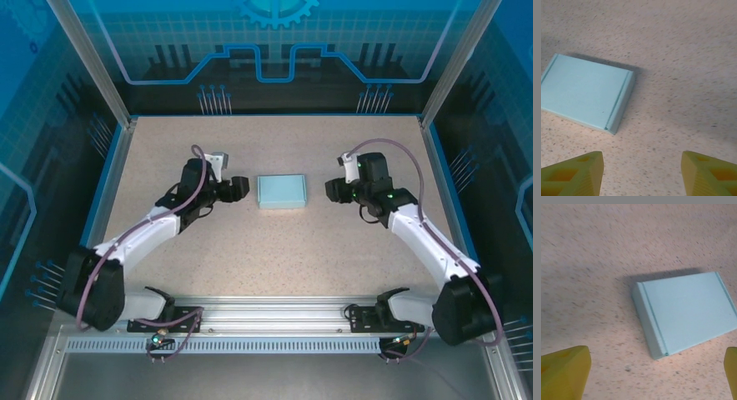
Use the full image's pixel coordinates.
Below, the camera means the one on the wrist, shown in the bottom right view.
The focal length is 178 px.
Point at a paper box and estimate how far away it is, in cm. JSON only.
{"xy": [686, 311], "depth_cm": 25.1}
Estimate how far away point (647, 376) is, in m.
0.236
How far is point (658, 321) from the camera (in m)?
0.229
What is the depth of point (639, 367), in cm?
23.6
